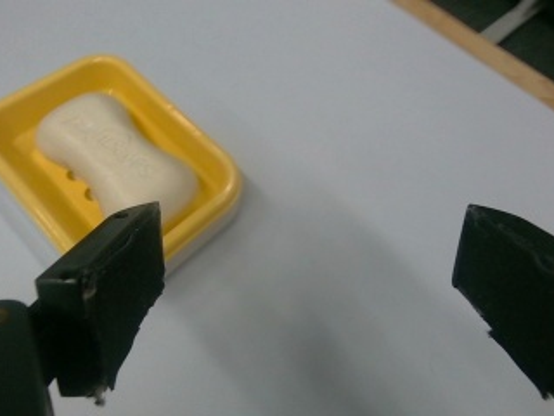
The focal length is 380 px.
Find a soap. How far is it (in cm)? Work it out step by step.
Position in the image: (116, 160)
Opposite edges: (90, 190), (141, 134)
Apparent size = sqrt((141 - 90)^2 + (190 - 134)^2) = 76 px
Actual size: about 3.8 cm
Distance = focal length * actual size / apparent size = 380 * 3.8 / 76 = 19.0 cm
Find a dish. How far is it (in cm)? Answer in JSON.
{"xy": [225, 186], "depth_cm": 19.3}
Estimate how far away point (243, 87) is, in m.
0.271
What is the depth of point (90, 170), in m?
0.185
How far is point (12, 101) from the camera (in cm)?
20.2
